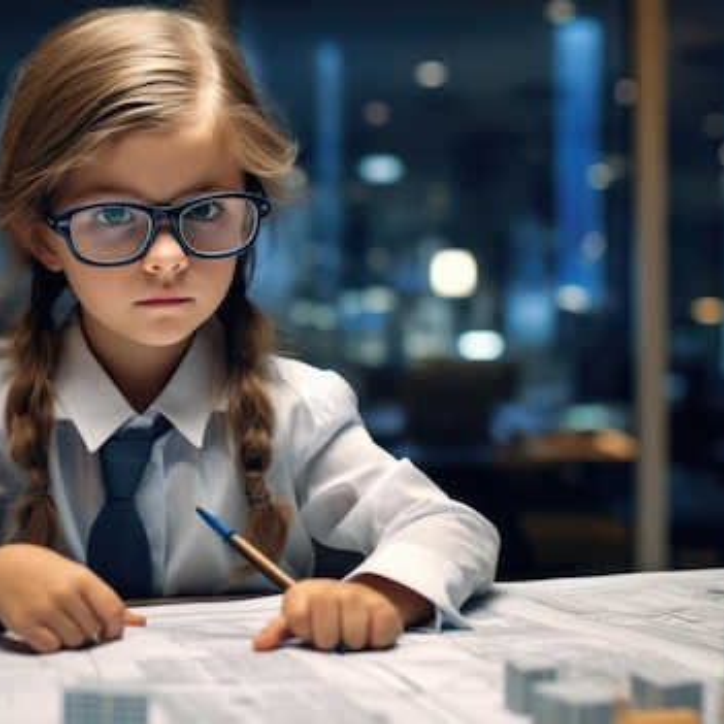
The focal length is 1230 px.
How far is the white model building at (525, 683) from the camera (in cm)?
61.8
